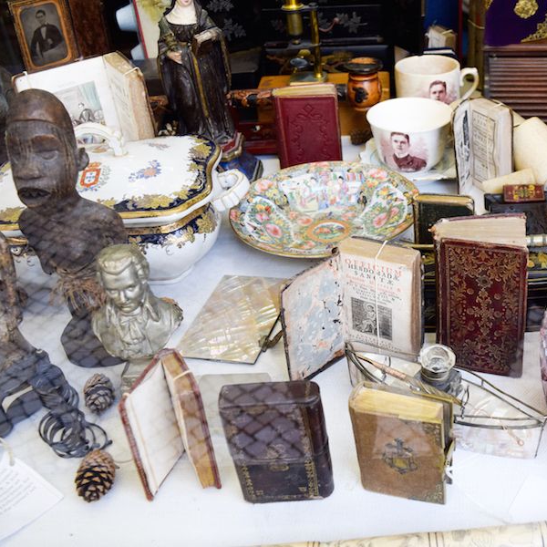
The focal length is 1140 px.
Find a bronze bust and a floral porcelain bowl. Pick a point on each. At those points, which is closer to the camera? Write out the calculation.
Bronze bust: at (61, 210), depth ≈ 101.1 cm
Floral porcelain bowl: at (322, 207), depth ≈ 128.4 cm
Depths: 101.1 < 128.4
Closer: bronze bust
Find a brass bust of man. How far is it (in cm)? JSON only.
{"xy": [131, 306], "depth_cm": 97.5}
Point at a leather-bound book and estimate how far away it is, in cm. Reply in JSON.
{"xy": [482, 291], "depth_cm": 101.8}
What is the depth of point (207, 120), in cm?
131.0
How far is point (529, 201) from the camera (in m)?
1.189
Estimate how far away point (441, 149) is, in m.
1.361
